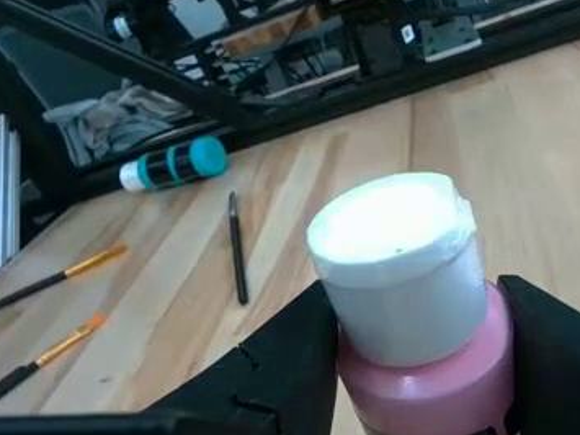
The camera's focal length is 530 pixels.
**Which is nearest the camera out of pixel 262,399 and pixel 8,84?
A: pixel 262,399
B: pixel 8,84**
A

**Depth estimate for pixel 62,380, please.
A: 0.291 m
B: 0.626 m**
A

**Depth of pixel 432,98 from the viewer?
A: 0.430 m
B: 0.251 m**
A

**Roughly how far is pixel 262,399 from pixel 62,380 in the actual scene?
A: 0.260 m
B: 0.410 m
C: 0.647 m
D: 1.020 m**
A

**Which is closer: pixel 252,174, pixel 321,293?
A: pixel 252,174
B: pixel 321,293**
B

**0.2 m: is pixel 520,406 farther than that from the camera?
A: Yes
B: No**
B

